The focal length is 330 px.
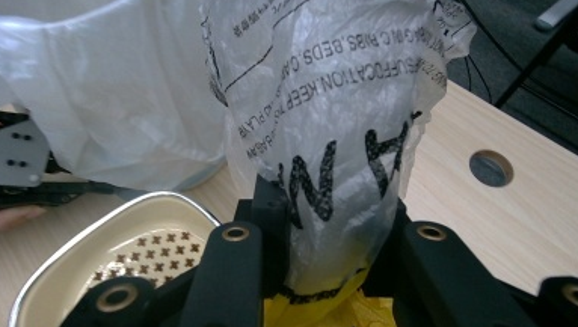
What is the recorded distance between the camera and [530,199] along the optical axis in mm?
368

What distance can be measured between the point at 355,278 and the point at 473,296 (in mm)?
30

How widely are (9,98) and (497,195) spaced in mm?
446

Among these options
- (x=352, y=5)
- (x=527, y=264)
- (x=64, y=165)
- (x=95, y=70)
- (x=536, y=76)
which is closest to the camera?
(x=352, y=5)

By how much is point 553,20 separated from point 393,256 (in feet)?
5.707

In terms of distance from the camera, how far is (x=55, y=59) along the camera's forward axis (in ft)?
0.562

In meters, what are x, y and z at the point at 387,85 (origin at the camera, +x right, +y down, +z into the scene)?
(0.020, -0.016, 0.068)

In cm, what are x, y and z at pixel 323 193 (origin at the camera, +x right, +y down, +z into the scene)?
(0.7, 0.6, 7.0)

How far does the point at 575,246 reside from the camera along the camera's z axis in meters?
0.344

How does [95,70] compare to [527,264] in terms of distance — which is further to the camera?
[527,264]

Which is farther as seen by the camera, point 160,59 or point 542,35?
point 542,35

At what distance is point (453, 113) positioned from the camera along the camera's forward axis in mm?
424

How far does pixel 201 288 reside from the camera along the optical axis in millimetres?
56

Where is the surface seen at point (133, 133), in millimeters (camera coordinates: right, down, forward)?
(-117, -23, 244)

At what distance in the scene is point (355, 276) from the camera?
80mm

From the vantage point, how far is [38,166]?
248 mm

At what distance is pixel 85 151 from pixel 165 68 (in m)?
0.106

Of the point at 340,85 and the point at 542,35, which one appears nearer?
the point at 340,85

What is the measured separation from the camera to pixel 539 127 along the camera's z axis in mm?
1182

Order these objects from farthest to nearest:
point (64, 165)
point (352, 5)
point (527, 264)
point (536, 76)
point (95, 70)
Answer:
point (536, 76) > point (527, 264) > point (64, 165) > point (95, 70) > point (352, 5)

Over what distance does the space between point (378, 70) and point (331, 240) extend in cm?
3.8

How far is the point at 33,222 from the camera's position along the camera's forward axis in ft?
1.193

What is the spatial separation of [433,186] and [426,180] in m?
0.010
